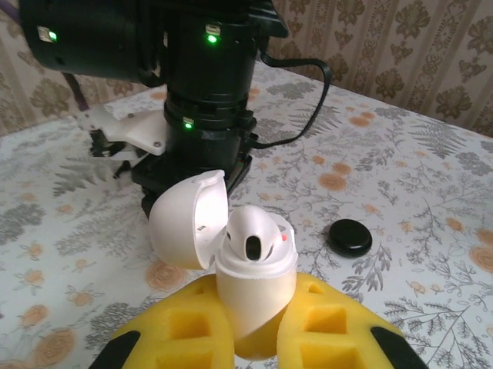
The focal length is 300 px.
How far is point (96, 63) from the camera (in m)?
0.171
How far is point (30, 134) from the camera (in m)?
0.487
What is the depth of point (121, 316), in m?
0.267
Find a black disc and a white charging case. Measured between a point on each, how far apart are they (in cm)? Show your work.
Black disc: pixel (350, 237), depth ≈ 33.1 cm
White charging case: pixel (258, 288), depth ≈ 6.6 cm
Difference across the image ≈ 11.6 cm
Depth difference = 33.1 - 6.6 = 26.5 cm
Total distance = √(difference across the image² + depth difference²) = √(11.6² + 26.5²) = 28.9 cm
